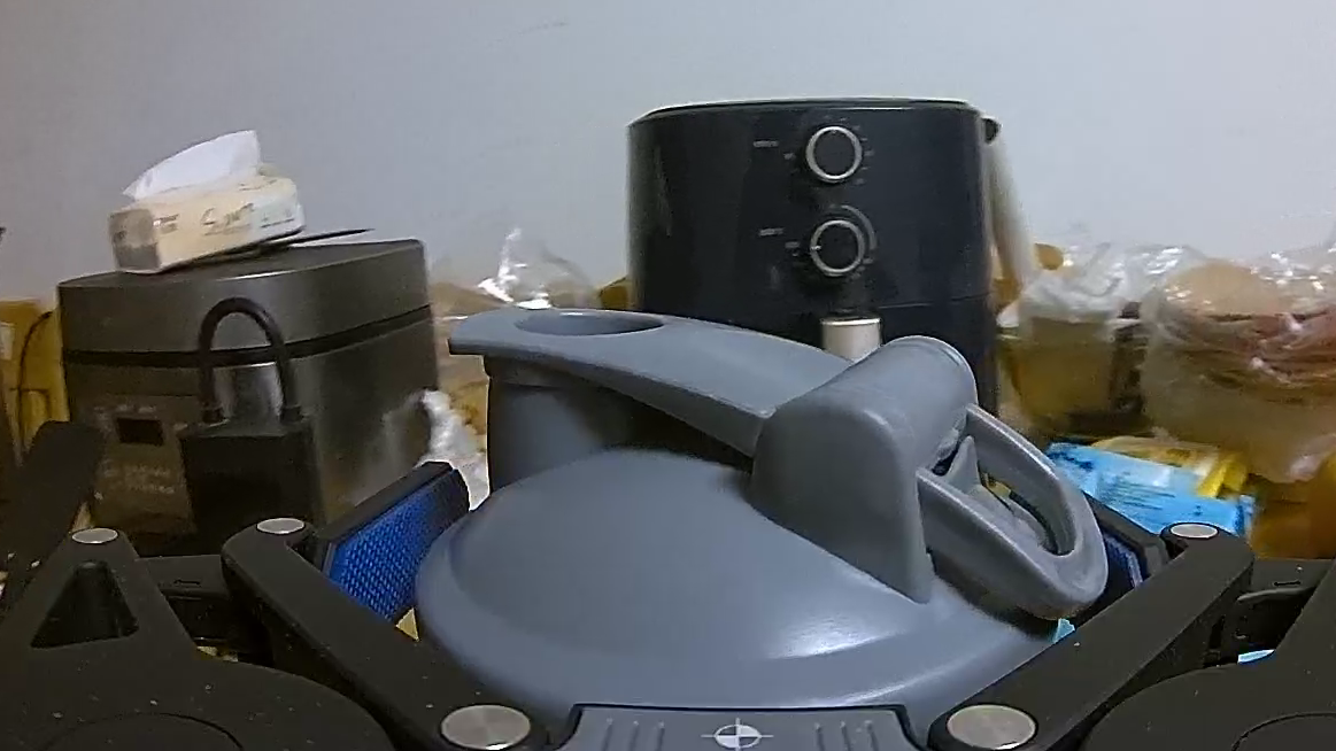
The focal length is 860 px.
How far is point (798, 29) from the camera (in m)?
0.954
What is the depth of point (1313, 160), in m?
1.022
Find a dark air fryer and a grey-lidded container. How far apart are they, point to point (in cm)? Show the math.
Dark air fryer: pixel (810, 221), depth ≈ 51.6 cm
Grey-lidded container: pixel (350, 308), depth ≈ 49.7 cm
Difference in the image plane ≈ 29.0 cm
Depth difference = 51.6 - 49.7 = 1.9 cm
Distance = √(difference in the image plane² + depth difference²) = √(29.0² + 1.9²) = 29.1 cm
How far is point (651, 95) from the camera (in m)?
0.950
